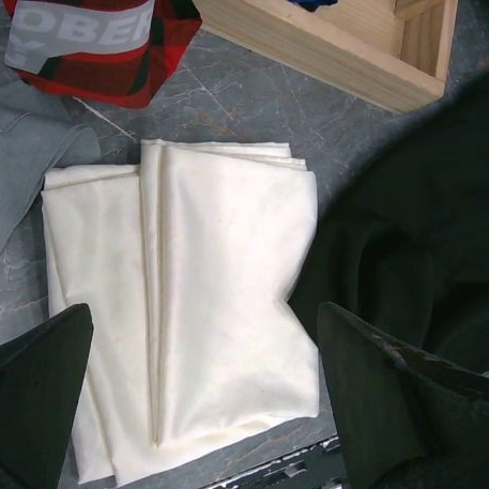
How far in front of the tool tip does the black fabric at (429, 250) sit along the gripper's axis, ignoring sideways offset? Reply in plain English. 0.173 metres or so.
how far in front of the tool tip is the cream cloth at (182, 251), along the approach
Reply in plain English. The cream cloth at (182, 251): 0.124 metres.
Does reaching the cream cloth at (182, 251) mean moving the hand left or right? Reply in plain English. For the cream cloth at (182, 251), it's left.
does the tool need to go right to center on the black fabric at (429, 250)
Reply YES or NO. YES
